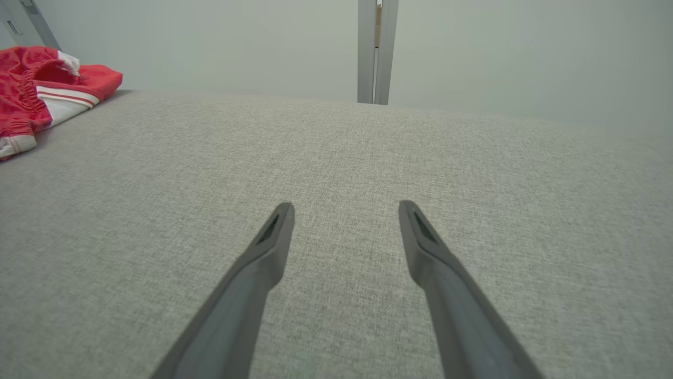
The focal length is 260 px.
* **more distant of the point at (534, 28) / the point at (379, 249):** The point at (534, 28).
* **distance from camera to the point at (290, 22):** 56.5cm.
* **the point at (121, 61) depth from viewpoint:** 74.8cm.
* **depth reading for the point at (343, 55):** 58.0cm.
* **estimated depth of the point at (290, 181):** 19.1cm.
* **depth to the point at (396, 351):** 10.7cm.
